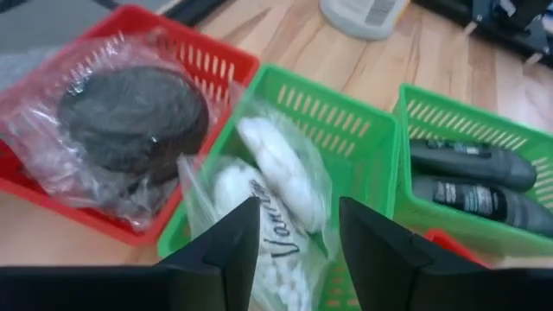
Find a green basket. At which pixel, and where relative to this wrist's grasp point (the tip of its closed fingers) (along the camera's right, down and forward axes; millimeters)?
(328, 95), offset (28, -67, 102)

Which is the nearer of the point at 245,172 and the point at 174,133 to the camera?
the point at 245,172

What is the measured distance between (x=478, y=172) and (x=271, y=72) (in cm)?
18.6

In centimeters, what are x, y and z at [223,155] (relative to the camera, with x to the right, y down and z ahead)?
(-3.2, -0.1, 16.2)

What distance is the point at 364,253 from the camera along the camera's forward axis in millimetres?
83

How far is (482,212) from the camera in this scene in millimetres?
209

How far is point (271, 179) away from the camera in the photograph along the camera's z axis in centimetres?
15.0

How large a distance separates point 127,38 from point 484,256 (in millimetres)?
338

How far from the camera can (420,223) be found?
0.690 feet

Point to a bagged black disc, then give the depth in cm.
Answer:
[130,112], 17.2 cm

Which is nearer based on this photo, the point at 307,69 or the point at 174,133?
the point at 174,133

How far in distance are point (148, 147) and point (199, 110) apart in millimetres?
53

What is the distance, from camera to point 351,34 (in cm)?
35.5

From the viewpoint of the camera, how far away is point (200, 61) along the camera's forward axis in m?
0.23

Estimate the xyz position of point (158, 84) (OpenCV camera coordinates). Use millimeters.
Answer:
(-84, -52, 195)

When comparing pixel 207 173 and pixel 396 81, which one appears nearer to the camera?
pixel 207 173

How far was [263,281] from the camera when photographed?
12.2 cm

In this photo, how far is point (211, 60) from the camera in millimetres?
222

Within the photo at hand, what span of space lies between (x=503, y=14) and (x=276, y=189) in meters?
0.51

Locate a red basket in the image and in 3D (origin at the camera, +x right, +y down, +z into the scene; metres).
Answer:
(216, 52), at (-0.048, -0.082, 0.217)
